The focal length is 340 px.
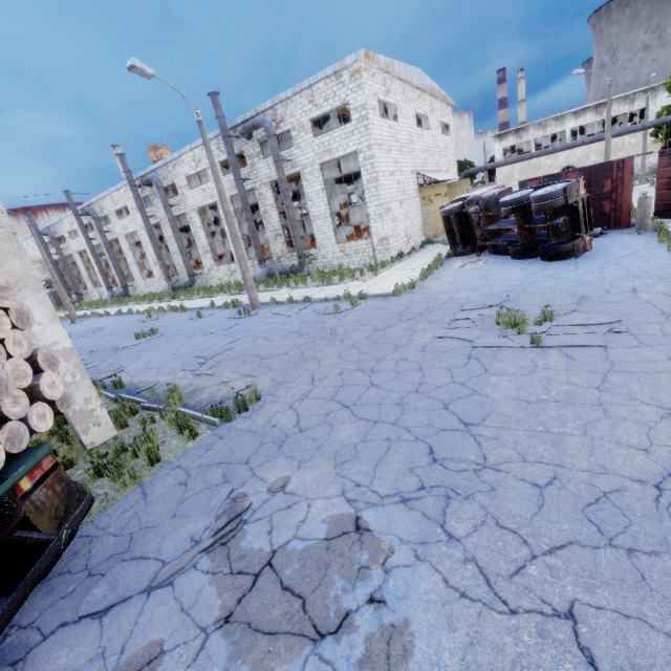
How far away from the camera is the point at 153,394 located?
895 centimetres

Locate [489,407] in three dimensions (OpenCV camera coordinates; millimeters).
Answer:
(2475, 1157, 5406)

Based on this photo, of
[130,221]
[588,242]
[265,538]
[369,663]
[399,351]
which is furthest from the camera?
[130,221]

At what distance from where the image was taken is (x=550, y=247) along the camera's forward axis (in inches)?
512

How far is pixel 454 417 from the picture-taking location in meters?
5.35

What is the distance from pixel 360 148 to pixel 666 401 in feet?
64.3

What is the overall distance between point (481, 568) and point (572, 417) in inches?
109

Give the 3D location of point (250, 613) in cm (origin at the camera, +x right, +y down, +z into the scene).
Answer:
(-82, 267, 322)

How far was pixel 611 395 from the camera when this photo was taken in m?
5.02

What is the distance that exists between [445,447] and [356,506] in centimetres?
154

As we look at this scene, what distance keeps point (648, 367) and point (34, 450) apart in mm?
8632

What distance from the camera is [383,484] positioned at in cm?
436

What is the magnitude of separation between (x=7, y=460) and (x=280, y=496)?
3.04 meters

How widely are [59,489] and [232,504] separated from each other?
2099 millimetres

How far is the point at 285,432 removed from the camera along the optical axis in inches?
236

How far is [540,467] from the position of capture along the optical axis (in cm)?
409

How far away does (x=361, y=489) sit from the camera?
172 inches

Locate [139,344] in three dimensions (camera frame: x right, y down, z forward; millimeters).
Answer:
(-8956, 408, 15367)

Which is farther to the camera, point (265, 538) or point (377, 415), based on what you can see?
point (377, 415)

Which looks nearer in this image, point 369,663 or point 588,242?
point 369,663

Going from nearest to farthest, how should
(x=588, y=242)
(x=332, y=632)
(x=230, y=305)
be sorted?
(x=332, y=632), (x=588, y=242), (x=230, y=305)

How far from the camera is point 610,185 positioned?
1581 centimetres

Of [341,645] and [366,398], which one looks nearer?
[341,645]
